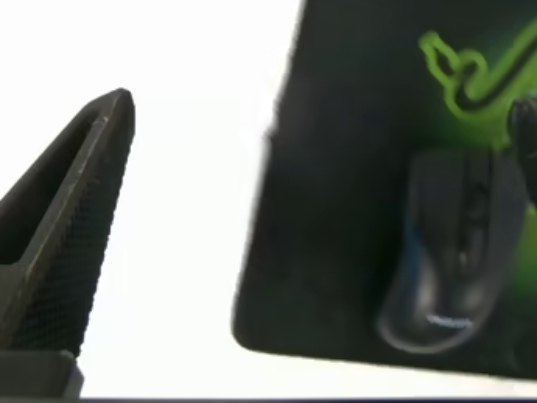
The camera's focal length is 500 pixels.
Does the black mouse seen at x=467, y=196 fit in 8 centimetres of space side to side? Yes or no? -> Yes
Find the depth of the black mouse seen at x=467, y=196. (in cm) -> 21
